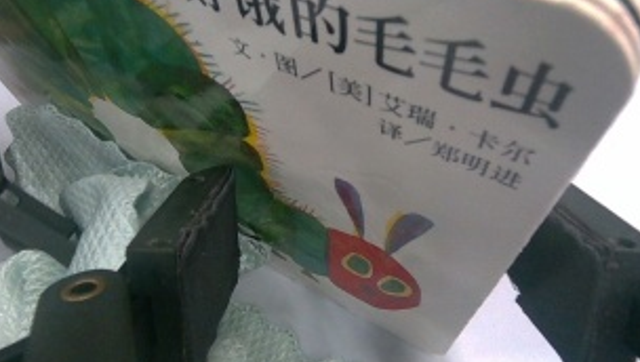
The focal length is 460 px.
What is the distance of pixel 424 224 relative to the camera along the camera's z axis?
0.241 feet

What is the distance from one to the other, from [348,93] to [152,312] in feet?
0.145

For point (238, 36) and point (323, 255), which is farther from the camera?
point (323, 255)

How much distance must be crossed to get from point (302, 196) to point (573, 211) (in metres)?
0.048

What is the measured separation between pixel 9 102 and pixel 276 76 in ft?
0.698

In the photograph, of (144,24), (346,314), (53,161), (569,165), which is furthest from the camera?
(53,161)

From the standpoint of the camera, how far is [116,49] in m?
0.088

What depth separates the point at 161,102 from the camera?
0.094 metres

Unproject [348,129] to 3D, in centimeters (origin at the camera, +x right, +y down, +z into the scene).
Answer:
(0.4, -0.7, 6.5)

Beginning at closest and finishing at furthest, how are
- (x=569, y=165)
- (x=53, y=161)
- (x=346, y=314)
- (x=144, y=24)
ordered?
(x=569, y=165)
(x=144, y=24)
(x=346, y=314)
(x=53, y=161)

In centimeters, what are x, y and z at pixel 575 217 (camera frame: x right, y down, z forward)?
(4.3, 0.6, 7.6)

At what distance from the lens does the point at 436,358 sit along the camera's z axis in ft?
0.465

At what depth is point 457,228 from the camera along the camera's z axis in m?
0.070

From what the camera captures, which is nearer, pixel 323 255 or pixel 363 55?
pixel 363 55

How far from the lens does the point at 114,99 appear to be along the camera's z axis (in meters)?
0.118

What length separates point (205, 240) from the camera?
0.078 meters

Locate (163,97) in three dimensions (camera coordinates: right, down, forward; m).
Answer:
(-0.031, -0.017, 0.091)

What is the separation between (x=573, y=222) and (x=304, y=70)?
51 mm

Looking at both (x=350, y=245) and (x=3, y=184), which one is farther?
(x=3, y=184)

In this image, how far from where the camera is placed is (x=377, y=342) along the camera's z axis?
0.146 meters

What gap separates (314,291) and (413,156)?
10.2 cm

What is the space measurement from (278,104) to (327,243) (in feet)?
0.130

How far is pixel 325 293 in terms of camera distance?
0.153m
